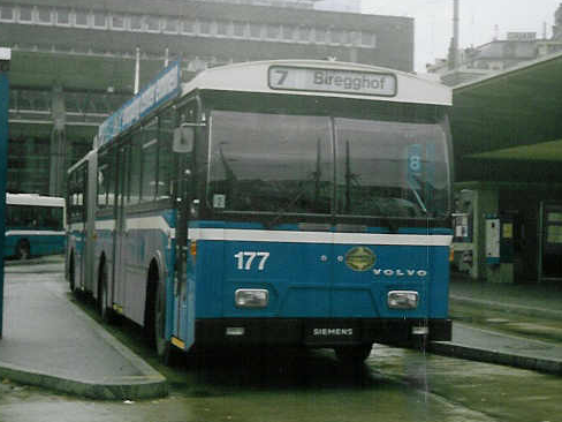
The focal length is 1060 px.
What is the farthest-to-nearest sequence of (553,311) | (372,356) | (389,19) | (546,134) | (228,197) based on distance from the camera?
(389,19), (546,134), (553,311), (372,356), (228,197)

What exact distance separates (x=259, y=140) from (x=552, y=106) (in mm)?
14137

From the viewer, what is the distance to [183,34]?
6556 cm

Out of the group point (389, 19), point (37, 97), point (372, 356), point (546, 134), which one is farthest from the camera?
point (389, 19)

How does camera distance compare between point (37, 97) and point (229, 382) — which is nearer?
point (229, 382)

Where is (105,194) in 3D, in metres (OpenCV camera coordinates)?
(-2.80, -0.27, 17.05)

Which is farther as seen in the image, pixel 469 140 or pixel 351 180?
pixel 469 140

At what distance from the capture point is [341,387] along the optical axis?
1081cm

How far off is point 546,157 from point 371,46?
4208 centimetres

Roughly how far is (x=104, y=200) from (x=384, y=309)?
791 cm

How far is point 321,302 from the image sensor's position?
1015cm

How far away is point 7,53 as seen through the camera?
42.9 feet

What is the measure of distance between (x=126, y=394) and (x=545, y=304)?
14577mm

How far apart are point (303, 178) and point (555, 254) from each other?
23021 mm

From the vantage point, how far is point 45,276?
32.5m

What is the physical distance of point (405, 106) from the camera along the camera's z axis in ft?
34.2

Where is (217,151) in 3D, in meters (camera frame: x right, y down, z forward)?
(-0.59, -0.55, 9.90)

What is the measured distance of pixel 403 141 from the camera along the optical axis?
33.8 feet

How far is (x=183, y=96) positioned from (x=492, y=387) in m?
4.39

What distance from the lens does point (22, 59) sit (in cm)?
4218

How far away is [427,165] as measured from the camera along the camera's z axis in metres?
10.3

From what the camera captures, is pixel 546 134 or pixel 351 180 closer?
pixel 351 180

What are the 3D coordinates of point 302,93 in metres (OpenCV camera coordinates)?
(0.21, -1.13, 10.15)
